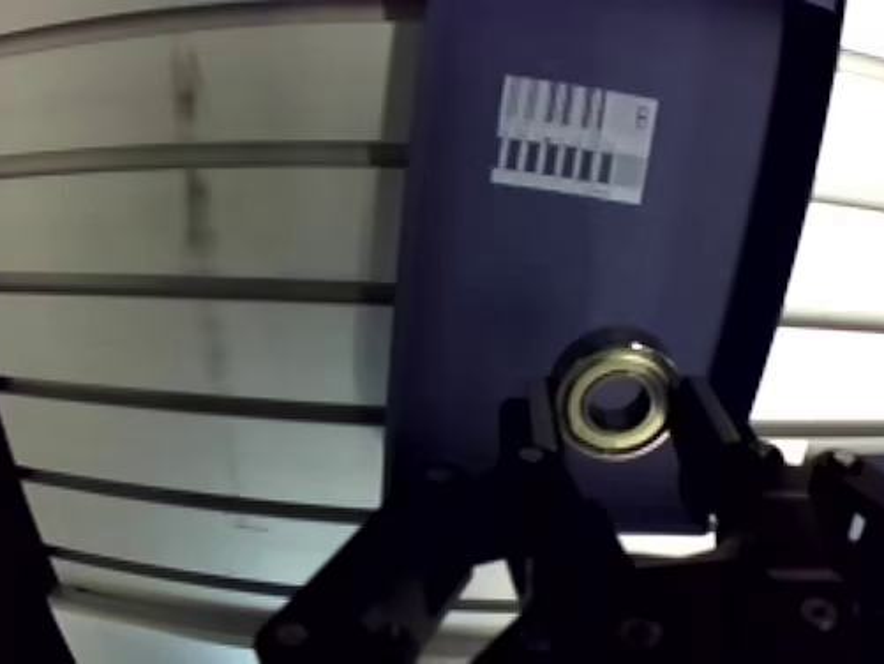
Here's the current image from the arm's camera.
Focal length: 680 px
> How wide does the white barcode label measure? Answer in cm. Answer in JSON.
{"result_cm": 5.0}
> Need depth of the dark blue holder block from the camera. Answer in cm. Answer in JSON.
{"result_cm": 22.4}
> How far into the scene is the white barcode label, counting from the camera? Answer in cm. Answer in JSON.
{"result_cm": 21.2}
